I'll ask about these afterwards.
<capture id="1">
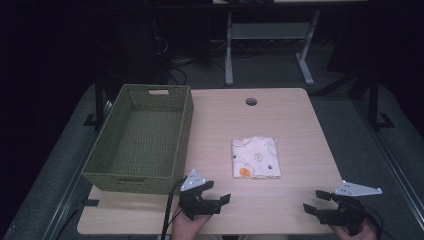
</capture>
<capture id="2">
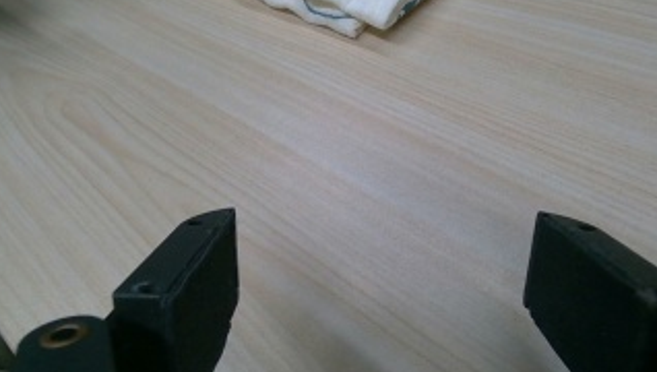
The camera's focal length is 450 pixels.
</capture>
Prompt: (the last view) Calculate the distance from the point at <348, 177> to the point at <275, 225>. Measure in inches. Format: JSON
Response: {"estimate_in": 1.1}

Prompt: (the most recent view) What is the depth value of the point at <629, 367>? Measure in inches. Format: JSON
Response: {"estimate_in": 2.5}

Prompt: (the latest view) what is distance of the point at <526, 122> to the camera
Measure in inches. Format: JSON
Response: {"estimate_in": 5.8}

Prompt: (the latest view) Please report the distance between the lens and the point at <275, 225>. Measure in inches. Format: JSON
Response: {"estimate_in": 5.7}

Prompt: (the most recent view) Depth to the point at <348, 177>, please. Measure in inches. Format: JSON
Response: {"estimate_in": 5.9}

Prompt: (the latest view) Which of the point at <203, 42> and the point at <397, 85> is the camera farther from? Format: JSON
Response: {"estimate": "point at <203, 42>"}

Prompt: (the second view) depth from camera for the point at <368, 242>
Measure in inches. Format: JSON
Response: {"estimate_in": 5.3}

